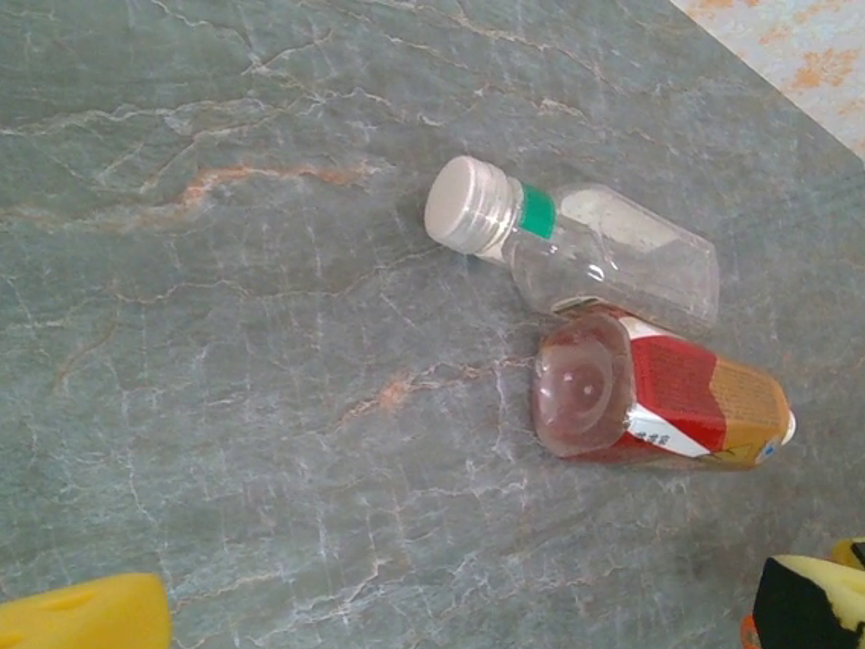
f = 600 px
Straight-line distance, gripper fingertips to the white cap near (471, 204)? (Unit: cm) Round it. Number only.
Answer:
19
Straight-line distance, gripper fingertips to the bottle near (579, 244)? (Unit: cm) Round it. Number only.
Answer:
21
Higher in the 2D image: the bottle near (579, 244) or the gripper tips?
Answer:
the bottle near (579, 244)
